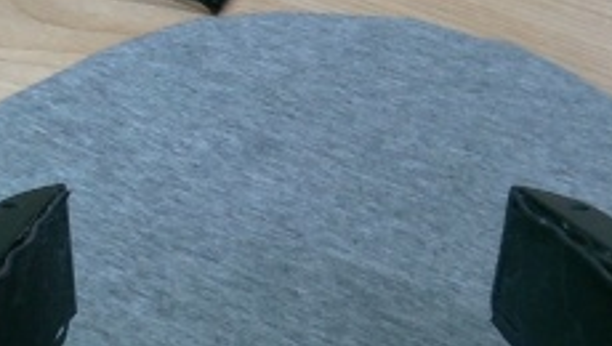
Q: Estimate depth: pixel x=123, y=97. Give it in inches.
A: 5.9 in
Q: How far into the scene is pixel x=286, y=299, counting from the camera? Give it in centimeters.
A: 13.0 cm
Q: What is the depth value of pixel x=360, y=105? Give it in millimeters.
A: 155 mm
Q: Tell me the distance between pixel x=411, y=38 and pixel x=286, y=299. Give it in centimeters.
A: 8.1 cm
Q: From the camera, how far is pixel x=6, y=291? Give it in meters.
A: 0.066 m
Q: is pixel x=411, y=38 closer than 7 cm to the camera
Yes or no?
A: no
